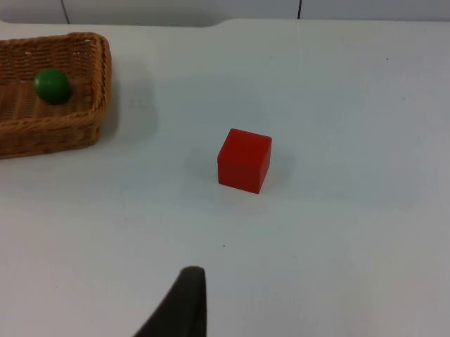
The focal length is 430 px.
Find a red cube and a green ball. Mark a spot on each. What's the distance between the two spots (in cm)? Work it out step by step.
Red cube: pixel (244, 154), depth ~ 45.8 cm
Green ball: pixel (52, 86), depth ~ 54.1 cm
Offset across the image ~ 25.3 cm
Depth offset = 54.1 - 45.8 = 8.3 cm
Distance = sqrt(offset across the image**2 + depth offset**2) = sqrt(25.3**2 + 8.3**2) = 26.6 cm
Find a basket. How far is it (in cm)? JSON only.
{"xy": [36, 126], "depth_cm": 46.8}
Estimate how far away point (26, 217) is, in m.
0.467
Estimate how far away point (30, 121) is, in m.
0.469
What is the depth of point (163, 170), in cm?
51.0
